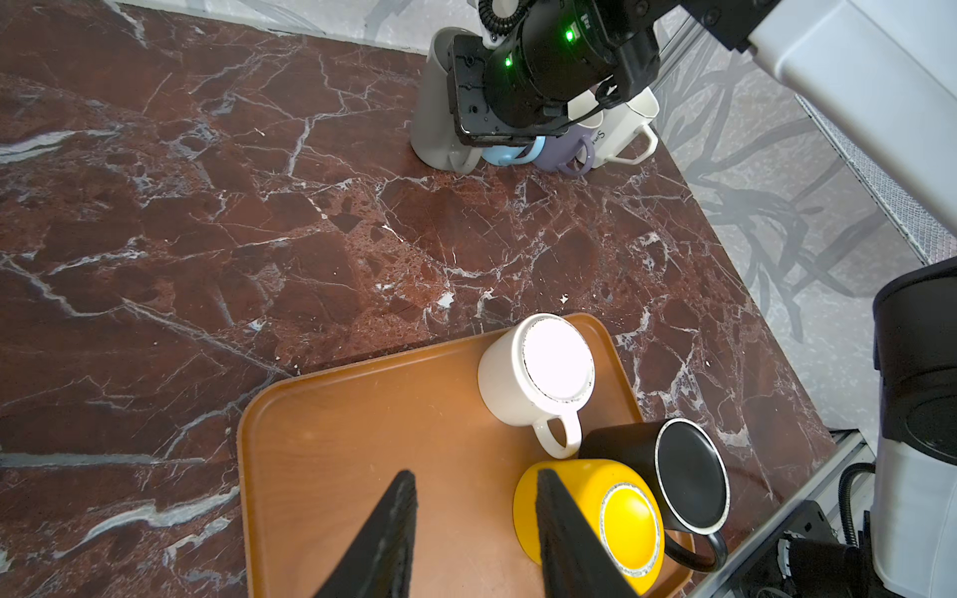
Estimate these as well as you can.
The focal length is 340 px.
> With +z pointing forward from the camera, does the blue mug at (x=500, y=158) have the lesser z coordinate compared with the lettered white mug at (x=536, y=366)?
No.
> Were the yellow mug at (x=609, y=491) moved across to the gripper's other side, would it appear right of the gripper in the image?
No.
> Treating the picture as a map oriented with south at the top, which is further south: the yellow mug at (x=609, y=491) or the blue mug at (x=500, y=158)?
The blue mug.
